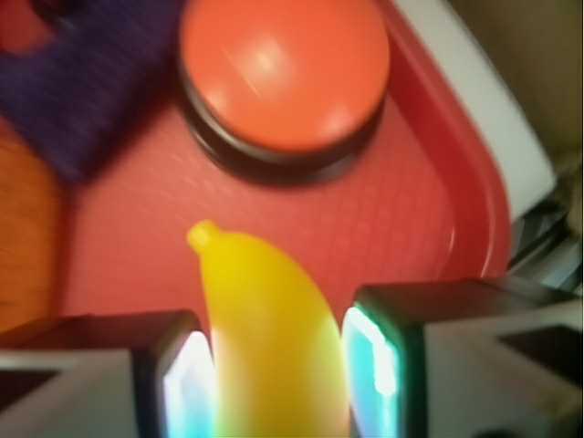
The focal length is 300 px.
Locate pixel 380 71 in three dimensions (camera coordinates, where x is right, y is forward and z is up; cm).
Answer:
(3.6, 10.3, 5.3)

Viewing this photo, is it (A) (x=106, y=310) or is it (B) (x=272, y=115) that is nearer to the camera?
(B) (x=272, y=115)

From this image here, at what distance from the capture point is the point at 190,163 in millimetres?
131

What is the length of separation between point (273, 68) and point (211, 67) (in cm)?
2.0

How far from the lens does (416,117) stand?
0.134 metres

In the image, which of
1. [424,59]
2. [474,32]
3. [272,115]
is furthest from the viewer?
[474,32]

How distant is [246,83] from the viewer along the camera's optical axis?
9.7cm

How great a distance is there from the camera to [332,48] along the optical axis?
0.099m

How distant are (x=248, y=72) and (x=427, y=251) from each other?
108mm

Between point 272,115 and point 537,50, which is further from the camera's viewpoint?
point 537,50

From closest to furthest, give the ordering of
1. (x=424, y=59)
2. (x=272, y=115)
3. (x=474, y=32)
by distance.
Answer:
(x=272, y=115)
(x=424, y=59)
(x=474, y=32)

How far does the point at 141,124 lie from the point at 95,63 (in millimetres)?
28

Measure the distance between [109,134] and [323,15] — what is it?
9.0 centimetres

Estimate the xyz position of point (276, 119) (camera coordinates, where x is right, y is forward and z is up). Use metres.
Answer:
(0.000, 0.098, 0.034)

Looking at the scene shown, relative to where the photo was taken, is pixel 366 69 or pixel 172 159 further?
pixel 172 159

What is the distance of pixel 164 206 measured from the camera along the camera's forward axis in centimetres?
12.9

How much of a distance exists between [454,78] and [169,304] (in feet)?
0.574

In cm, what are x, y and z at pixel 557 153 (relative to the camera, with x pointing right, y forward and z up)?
(15.1, 14.6, 3.7)

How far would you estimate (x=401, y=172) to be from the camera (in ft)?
0.453

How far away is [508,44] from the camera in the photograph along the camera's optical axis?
0.137 metres

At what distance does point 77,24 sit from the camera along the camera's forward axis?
0.109 meters

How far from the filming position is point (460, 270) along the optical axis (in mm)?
130

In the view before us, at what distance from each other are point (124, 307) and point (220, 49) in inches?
4.25
